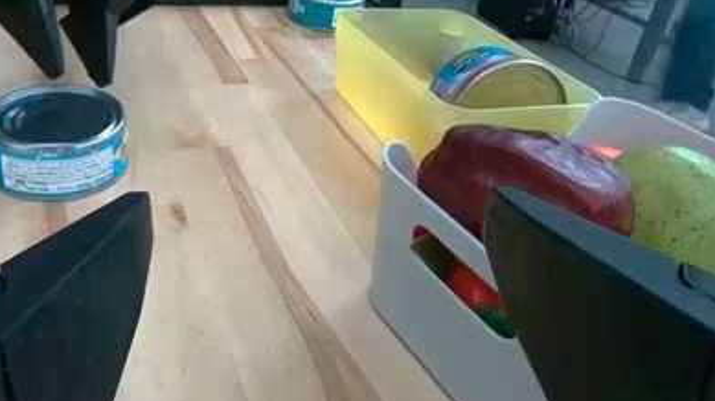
[request] is the green pear left of the jaws
Reply YES or NO.
[reply] NO
[request] how much do we shift the wrist sideways to center the fingers on the tin can at (488, 80)
In mm, please.
[reply] 126 mm to the right
[request] in my own camera frame should I move up or down so I'm pointing straight at the green pear
[reply] down
